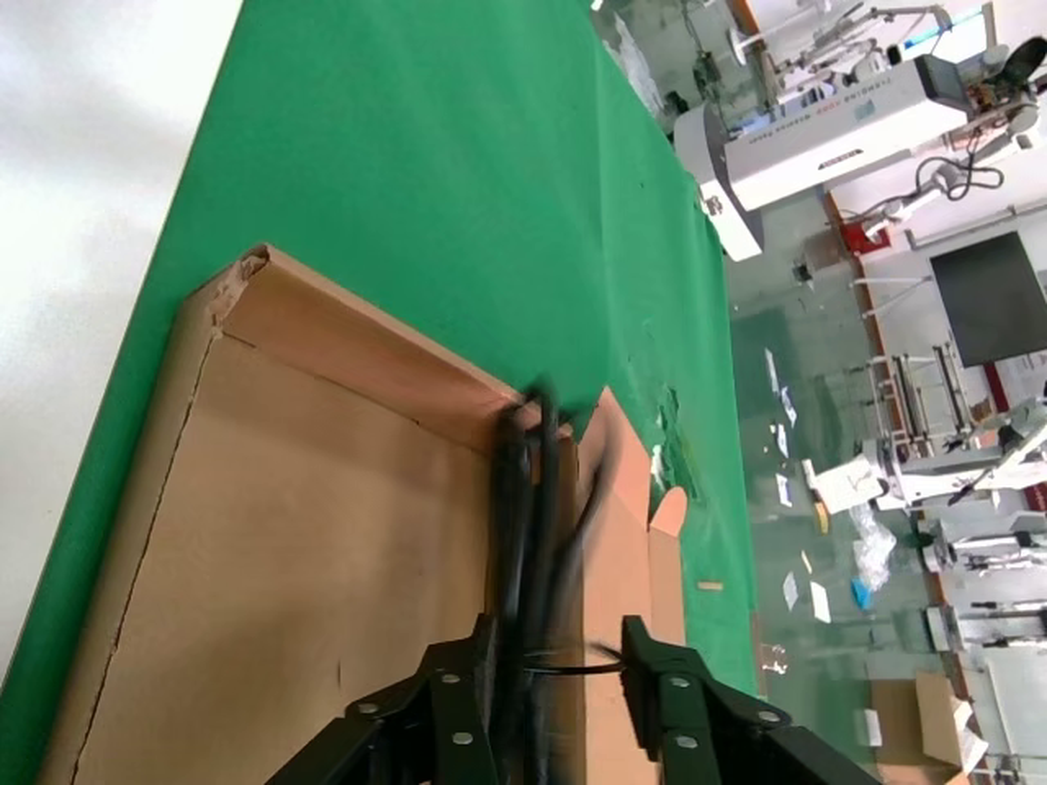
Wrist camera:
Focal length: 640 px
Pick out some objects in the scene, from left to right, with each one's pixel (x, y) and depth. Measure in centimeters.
- open cardboard box: [305, 511]; 24.4 cm
- white paper sheet: [818, 594]; 327.4 cm
- blue plastic object: [862, 596]; 394.2 cm
- clear plastic bag: [874, 547]; 434.6 cm
- white machine: [877, 476]; 357.2 cm
- white machine: [903, 107]; 247.5 cm
- brown cardboard box: [915, 722]; 332.6 cm
- white paper sheet: [962, 708]; 333.6 cm
- white paper sheet: [974, 748]; 327.9 cm
- black monitor: [993, 298]; 565.3 cm

